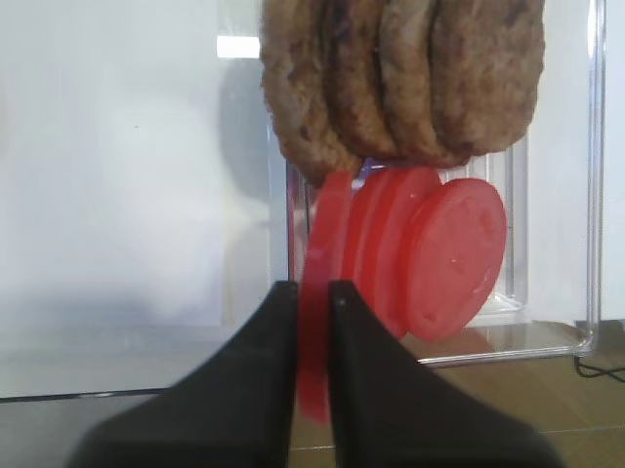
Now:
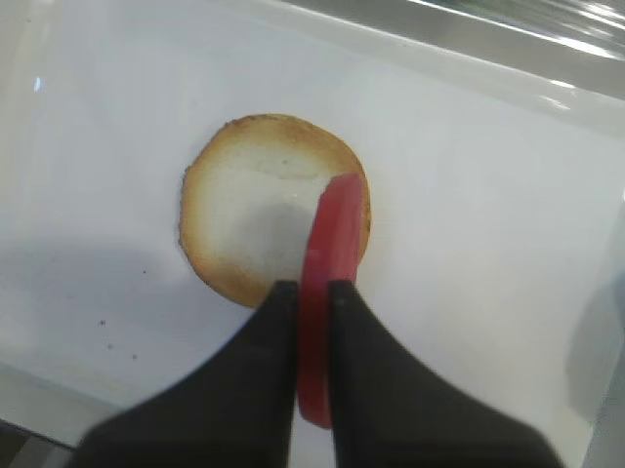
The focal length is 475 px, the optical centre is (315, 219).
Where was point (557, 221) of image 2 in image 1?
[162, 18]
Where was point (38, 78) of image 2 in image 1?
out of view
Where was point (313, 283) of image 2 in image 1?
moved
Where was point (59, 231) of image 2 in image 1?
out of view
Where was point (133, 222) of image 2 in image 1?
out of view
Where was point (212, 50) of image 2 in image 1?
out of view
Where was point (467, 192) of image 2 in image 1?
[60, 14]
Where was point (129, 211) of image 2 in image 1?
out of view
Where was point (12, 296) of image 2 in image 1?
out of view
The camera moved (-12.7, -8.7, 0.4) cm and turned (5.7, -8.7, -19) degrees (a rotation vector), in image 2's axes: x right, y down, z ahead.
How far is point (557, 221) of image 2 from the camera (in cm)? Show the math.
Match in image 1: (162, 18)
Lens distortion: small
With the camera's turn undone = (162, 18) rotated by (-5.7, 8.7, 19) degrees = (302, 51)
Parallax in x = 302 - 557 = -255 px
Pixels from centre = 302 - 315 = -13 px
Depth = (focal length * move right - pixels from centre * move ahead) / parallax = (475 * (-12.7) - (-13) * 0.4) / (-255) = (-6032.5 - (-5.2)) / (-255) = -6027.3 / (-255) = 23.6 cm
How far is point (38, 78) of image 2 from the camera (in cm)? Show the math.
Match in image 1: out of view, so can't triangulate
Estimated depth: about 25.3 cm
